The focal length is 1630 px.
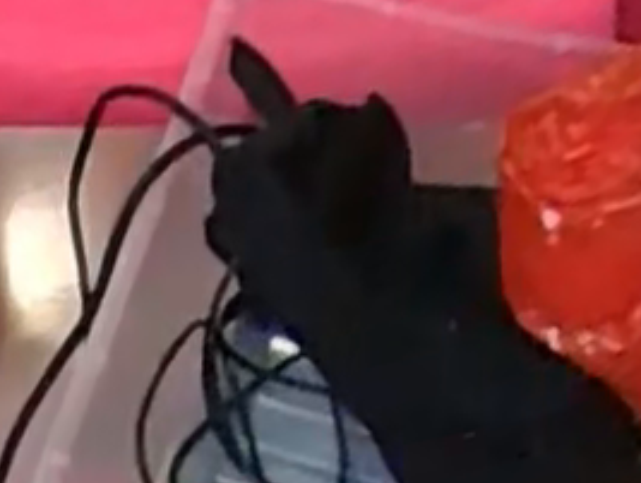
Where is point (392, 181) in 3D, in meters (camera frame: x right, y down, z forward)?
(0.031, -0.026, 0.716)

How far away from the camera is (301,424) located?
2.462 feet

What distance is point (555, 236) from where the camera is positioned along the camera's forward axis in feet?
2.060

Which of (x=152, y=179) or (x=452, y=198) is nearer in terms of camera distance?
(x=152, y=179)

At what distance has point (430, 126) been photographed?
2.517ft

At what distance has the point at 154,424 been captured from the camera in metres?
0.726

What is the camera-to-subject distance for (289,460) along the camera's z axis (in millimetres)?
730

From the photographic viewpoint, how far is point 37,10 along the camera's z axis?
2.479ft

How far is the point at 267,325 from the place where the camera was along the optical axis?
75.6cm

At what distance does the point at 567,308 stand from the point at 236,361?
183 mm

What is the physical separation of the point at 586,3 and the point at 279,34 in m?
0.180

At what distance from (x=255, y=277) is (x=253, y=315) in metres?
0.023

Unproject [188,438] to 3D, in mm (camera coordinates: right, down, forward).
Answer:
(-60, 89, 733)

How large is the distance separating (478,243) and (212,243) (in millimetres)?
123

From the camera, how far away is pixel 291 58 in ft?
2.378

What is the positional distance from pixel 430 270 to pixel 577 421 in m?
0.114

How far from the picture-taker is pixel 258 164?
691mm

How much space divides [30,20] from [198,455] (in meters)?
0.215

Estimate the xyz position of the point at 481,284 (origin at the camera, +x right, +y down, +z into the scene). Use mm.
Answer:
(74, 20, 759)
